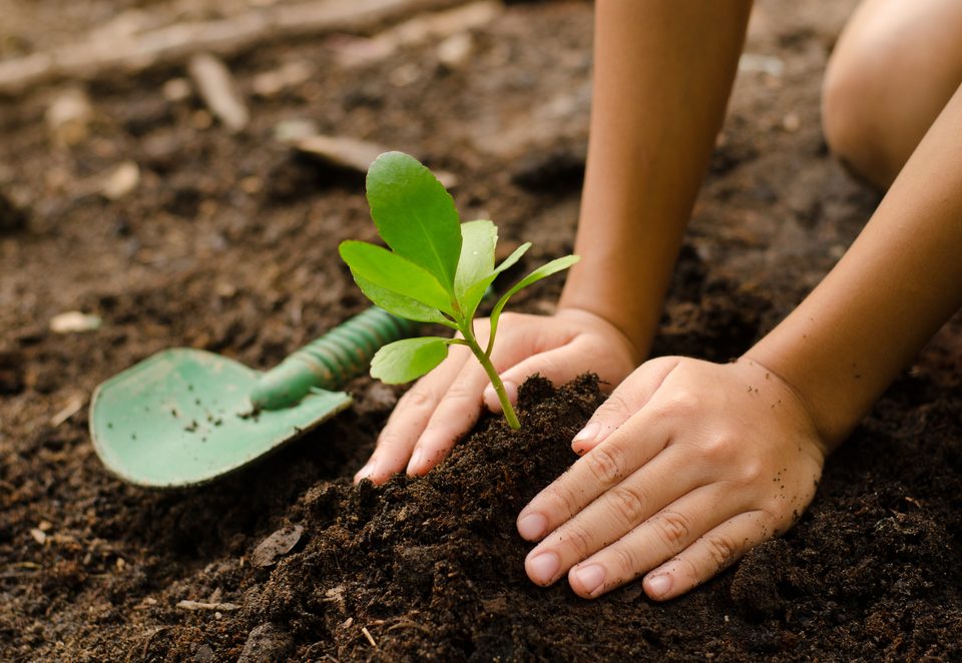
Between the young plant and the garden trowel, the nearer to the camera turns out to be the young plant.
Checking the wood chip at pixel (341, 150) against point (745, 327), the one with less depth is point (745, 327).
The direct distance between the garden trowel at pixel (225, 404) and the young plant at pixel (431, 270) works out to 20.0 cm.
Between the bark piece at pixel (218, 91) and the ribbed handle grip, the one more in the foreground is the ribbed handle grip.
Taking depth into account, the wood chip at pixel (341, 150) and the bark piece at pixel (218, 91) are 20.4 cm apart.
Looking through the camera, point (900, 117) is about 76.8 cm away.
The distance from the ribbed handle grip at pixel (331, 359) to point (900, 117) is 36.2 cm.
